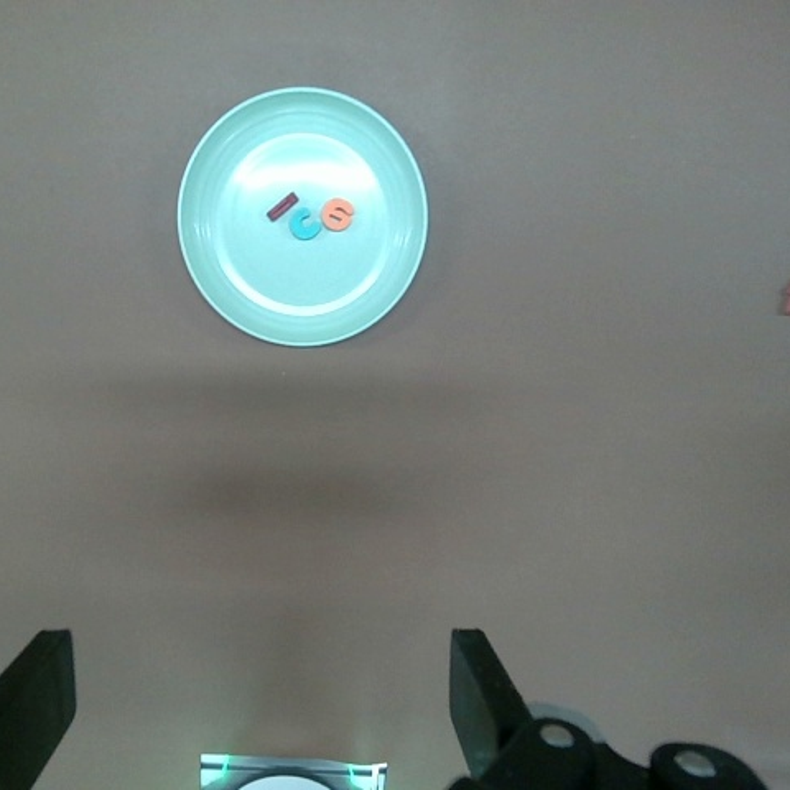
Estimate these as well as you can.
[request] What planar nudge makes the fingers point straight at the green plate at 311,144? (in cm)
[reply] Translate 1.5 centimeters right and 23.6 centimeters up.
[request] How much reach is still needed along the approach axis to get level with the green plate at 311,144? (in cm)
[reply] Still 36.1 centimeters.
